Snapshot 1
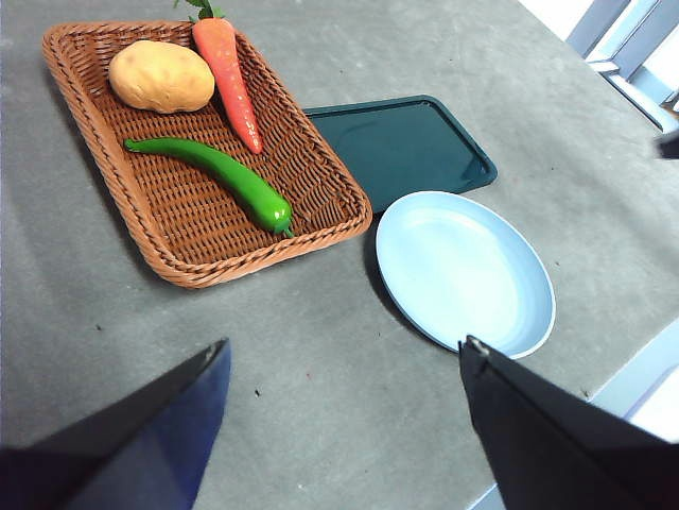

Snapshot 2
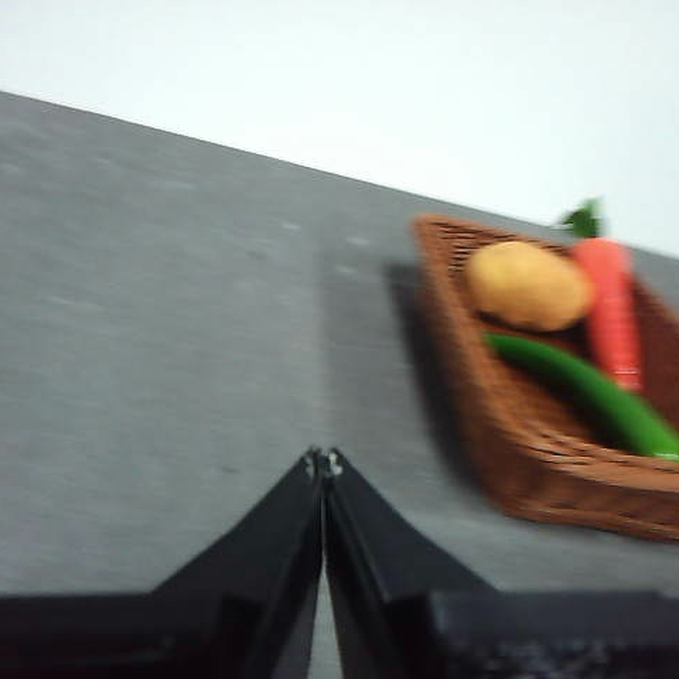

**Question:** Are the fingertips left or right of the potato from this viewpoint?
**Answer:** left

